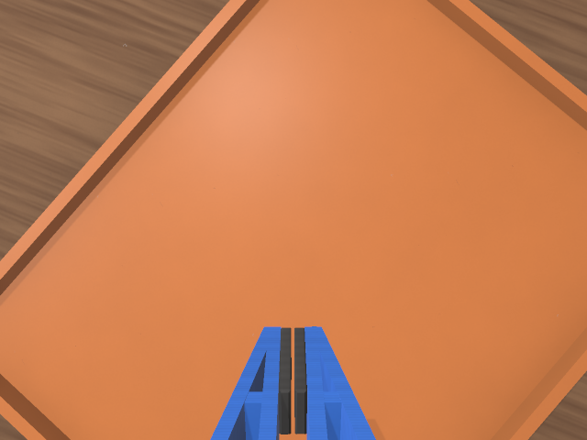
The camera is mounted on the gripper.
1. 94 mm — is the tray at (315, 216) closer than that to the camera?
no
2. What's the distance to the spot at (162, 386) from the camera position?
226 mm
3. Find the distance between the spot at (480, 380) and the camera.
221 mm
4. How far does the spot at (400, 365) lie from the point of view of this shot?
222 mm
5. Can you measure the tray at (315, 216) to the spot at (480, 380)?
105 mm
6. From the viewpoint of this shot, is the spot at (509, 357) under 100 mm away?
no
7. How far into the scene is the spot at (383, 35), counting from the camera?
230 mm
